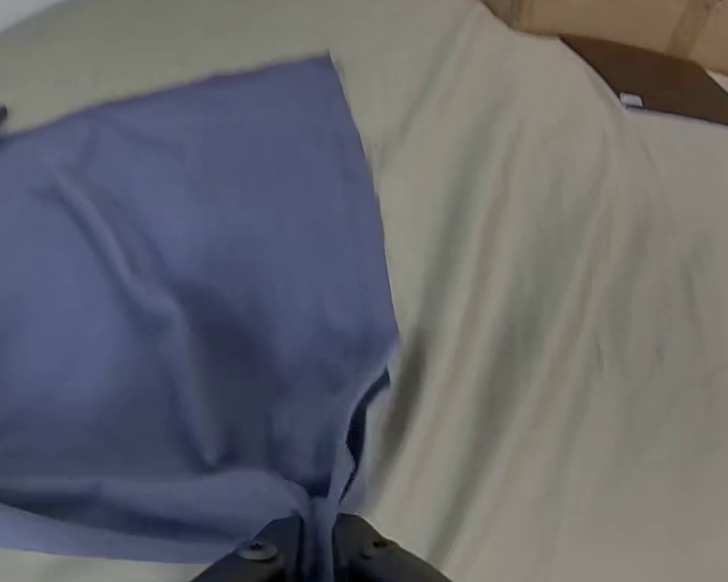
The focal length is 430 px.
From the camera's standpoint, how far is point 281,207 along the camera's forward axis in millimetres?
305

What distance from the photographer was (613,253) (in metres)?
0.288

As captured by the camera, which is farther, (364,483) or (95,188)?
(95,188)

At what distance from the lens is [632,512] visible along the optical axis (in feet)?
0.653

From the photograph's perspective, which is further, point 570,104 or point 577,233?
point 570,104

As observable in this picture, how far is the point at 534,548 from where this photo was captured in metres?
0.192

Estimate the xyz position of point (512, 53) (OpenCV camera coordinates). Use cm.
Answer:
(17.2, -27.3, 43.5)

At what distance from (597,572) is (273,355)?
0.224 meters

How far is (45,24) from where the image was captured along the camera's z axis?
0.631 m

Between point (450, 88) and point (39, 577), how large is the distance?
0.504 metres

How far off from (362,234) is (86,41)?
605 mm

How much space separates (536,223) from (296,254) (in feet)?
0.565

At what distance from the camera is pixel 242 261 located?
28.0 cm

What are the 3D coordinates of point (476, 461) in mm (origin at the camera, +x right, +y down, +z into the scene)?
(62, 90, 217)

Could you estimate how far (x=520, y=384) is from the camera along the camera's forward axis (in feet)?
0.784

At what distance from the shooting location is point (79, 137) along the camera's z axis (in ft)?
1.223

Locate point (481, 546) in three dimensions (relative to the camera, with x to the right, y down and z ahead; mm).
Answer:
(63, 129, 193)

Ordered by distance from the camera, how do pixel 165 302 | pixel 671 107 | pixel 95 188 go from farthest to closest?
1. pixel 671 107
2. pixel 95 188
3. pixel 165 302

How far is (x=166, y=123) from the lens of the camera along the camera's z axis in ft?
1.212

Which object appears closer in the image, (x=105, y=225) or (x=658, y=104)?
(x=105, y=225)

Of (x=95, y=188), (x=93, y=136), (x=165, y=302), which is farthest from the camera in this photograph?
(x=93, y=136)

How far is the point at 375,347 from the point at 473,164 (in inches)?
6.88

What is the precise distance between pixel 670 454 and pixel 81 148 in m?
0.553
